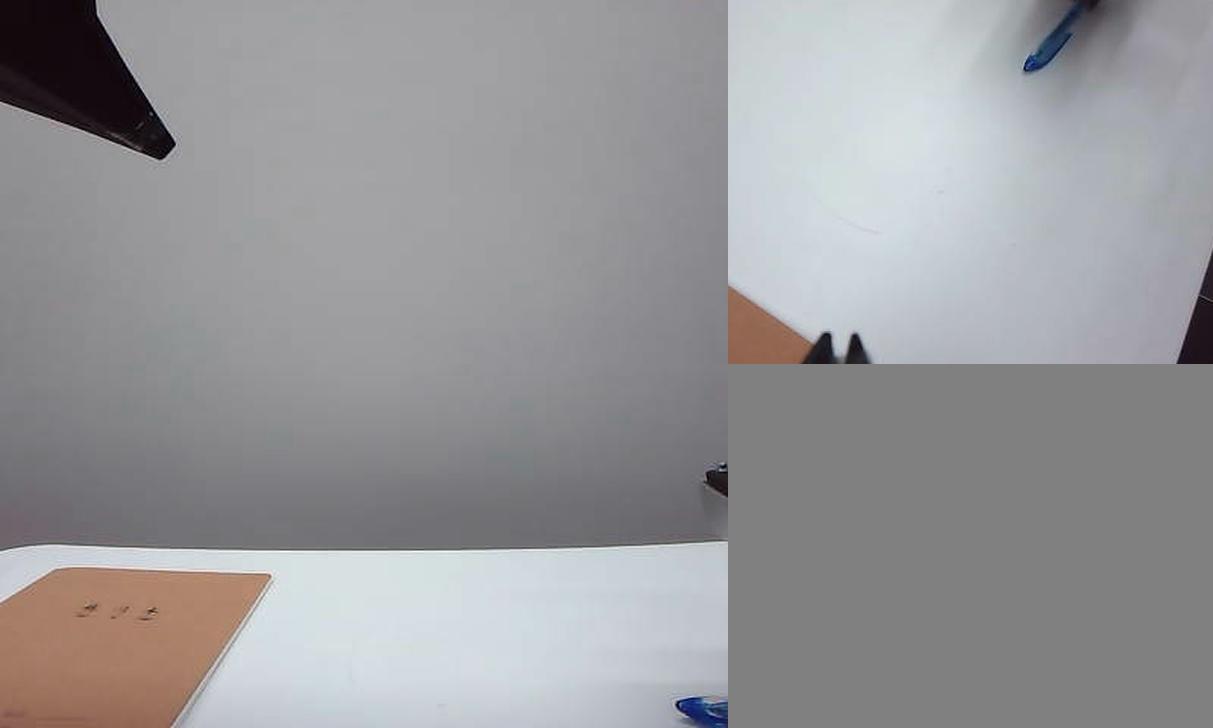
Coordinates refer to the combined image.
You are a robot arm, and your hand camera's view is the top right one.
- Determine the left-right offset of the pen near (x=1049, y=45) from the fingertips.
A: left by 0.124 meters
B: right by 0.124 meters
- B
- Project the fingertip-to-pen near (x=1049, y=45) vector onto the approach axis: how long is it?
A: 0.165 meters
B: 0.350 meters
C: 0.078 meters
D: 0.037 meters
- B
